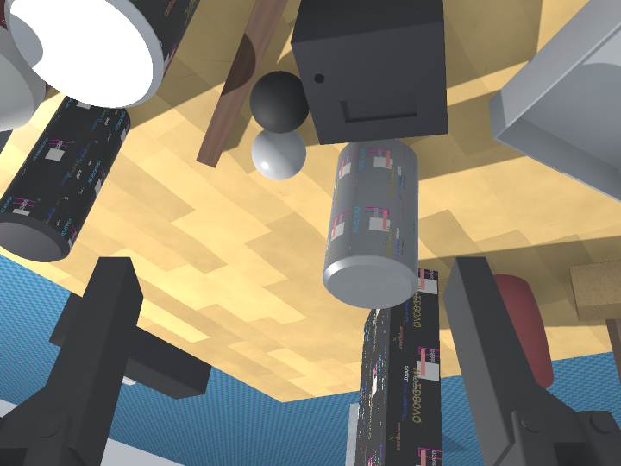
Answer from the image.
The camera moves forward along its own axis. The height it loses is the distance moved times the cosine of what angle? 54°.
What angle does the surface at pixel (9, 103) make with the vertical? 35°.
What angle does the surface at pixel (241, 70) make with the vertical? 90°.
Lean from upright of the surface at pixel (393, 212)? 0°.
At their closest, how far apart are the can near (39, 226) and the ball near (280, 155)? 10.3 cm.
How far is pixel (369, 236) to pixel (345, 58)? 11.4 cm.
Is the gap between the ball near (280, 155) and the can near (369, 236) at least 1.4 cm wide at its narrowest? Yes.
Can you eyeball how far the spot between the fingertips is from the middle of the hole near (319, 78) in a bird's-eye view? 7.0 cm.
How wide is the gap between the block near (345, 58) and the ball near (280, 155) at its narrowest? 2.8 cm.
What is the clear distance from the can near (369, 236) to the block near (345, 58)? 3.3 cm.
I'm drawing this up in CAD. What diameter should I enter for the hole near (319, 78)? 0.7 cm.
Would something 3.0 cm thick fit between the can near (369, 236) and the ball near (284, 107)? Yes.
